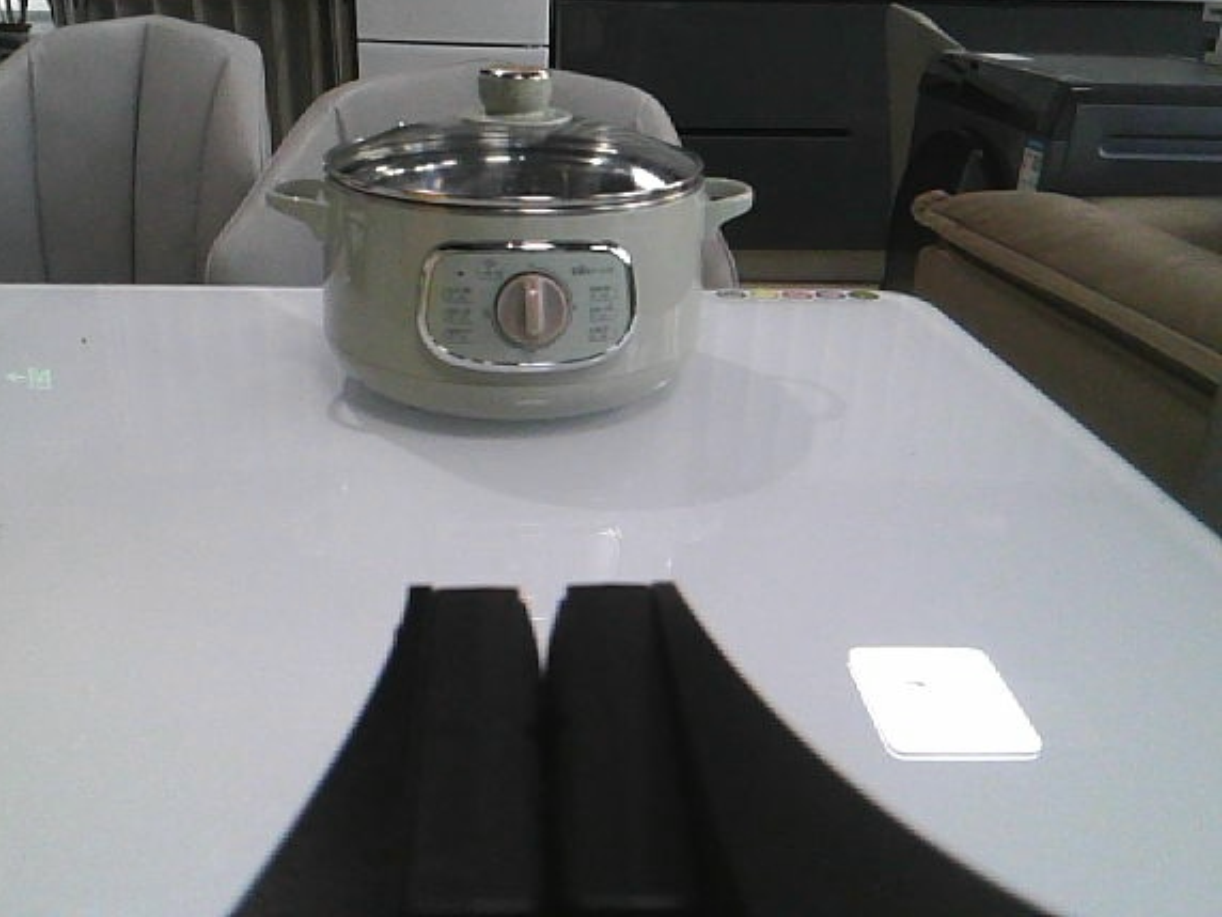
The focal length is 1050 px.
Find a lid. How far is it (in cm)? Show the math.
Pixel: (479, 163)
Edge pixels: (325, 164), (701, 164)
Span in the image = 701 − 325 = 376 px
True span ≈ 23.3 cm
Distance from the camera = focal length × true span / span in the image = 1050 × 23.3 / 376 = 65.1 cm
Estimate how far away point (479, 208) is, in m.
0.566
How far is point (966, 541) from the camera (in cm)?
52.2
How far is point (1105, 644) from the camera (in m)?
0.447
